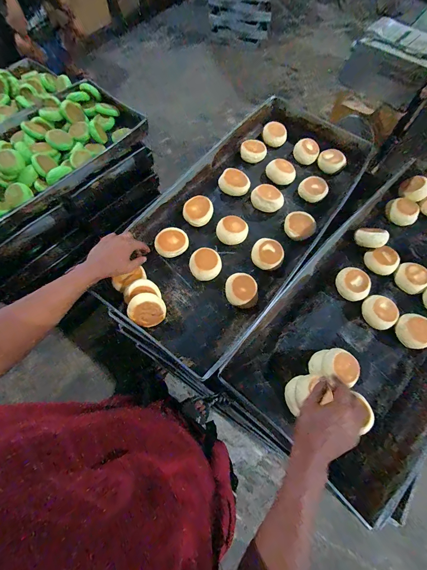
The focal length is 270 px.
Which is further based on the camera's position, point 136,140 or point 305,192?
point 136,140

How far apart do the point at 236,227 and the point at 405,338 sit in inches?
18.15

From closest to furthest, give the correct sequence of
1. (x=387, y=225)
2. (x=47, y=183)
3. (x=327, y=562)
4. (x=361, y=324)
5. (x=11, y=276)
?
1. (x=361, y=324)
2. (x=387, y=225)
3. (x=47, y=183)
4. (x=11, y=276)
5. (x=327, y=562)

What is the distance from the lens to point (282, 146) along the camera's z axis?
0.839m

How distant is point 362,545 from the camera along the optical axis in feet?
3.430

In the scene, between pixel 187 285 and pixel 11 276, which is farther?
pixel 11 276

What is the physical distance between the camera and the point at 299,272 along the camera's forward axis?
61.4 centimetres

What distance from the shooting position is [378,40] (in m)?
1.036

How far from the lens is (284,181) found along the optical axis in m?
0.764

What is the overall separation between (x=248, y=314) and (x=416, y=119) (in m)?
1.116

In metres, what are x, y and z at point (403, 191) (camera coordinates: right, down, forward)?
(0.539, -0.264, 0.753)

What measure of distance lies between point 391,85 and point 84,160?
1214mm

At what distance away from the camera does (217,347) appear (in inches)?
23.62

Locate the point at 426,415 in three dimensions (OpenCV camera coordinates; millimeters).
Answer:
(416, 255, 521)

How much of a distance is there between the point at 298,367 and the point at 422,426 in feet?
0.794

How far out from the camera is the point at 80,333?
50.4cm

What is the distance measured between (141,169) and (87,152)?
0.209 metres

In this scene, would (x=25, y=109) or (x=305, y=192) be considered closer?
(x=305, y=192)

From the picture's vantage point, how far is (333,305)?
640 mm

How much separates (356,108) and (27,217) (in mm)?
1325

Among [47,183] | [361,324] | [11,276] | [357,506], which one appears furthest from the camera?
[11,276]

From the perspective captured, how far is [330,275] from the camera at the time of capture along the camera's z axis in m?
0.663

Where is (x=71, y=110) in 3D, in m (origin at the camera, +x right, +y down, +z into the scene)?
(-0.545, -0.671, 1.024)
